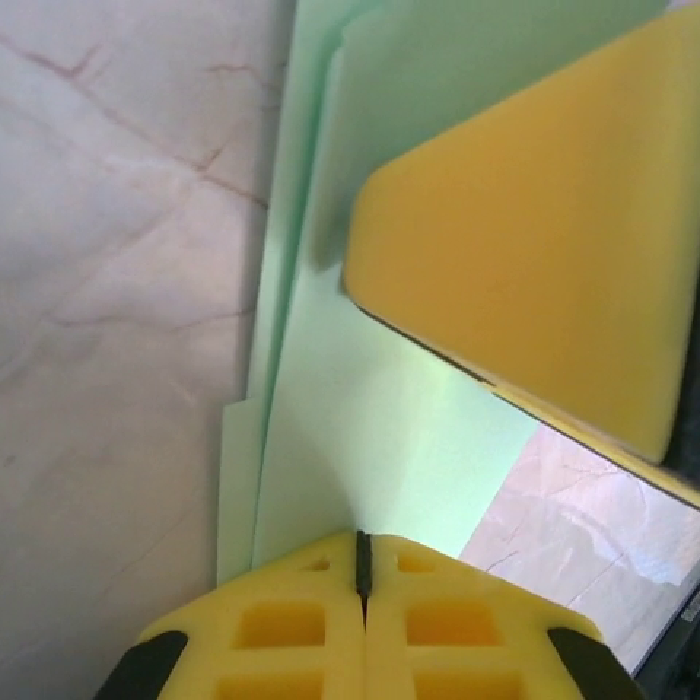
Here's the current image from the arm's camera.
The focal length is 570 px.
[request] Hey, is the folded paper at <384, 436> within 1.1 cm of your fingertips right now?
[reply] No
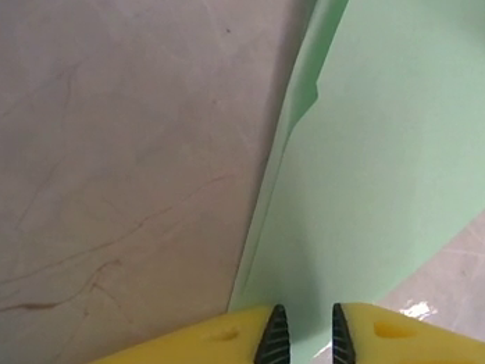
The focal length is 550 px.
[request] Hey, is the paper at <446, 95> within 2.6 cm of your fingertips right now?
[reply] No
